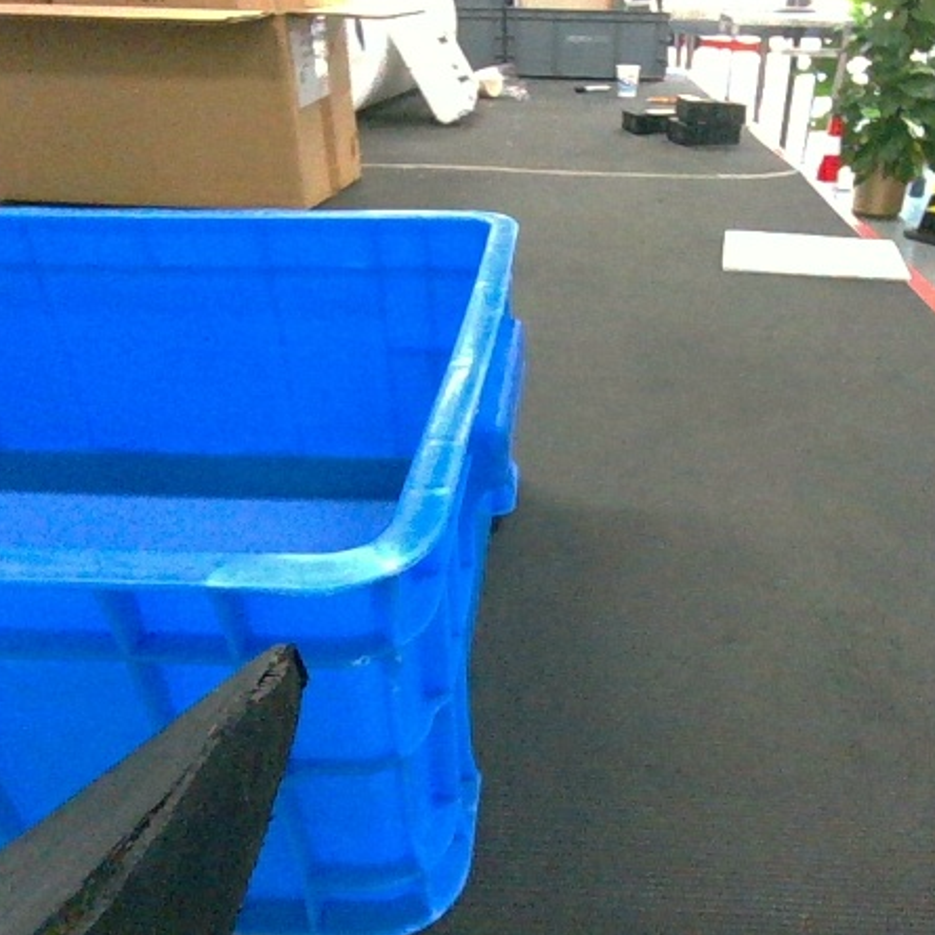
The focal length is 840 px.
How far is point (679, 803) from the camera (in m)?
0.34
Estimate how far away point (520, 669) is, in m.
0.41
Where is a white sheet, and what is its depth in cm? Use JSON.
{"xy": [816, 253], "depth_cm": 102.3}
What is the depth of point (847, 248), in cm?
104.0
